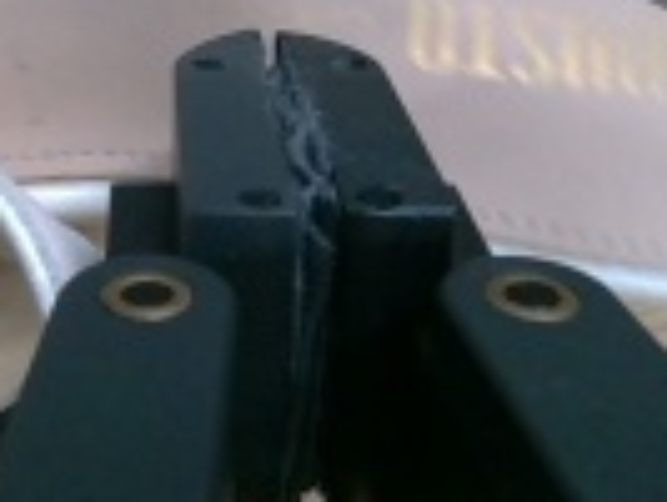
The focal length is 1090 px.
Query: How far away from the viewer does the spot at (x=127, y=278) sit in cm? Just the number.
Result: 7.8
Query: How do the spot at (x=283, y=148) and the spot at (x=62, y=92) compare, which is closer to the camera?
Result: spot at (x=283, y=148)
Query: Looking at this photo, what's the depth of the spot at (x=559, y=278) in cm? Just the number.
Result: 8.3
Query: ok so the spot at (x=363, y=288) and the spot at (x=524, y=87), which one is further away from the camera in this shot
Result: spot at (x=524, y=87)
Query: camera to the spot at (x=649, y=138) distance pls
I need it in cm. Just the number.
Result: 17.2
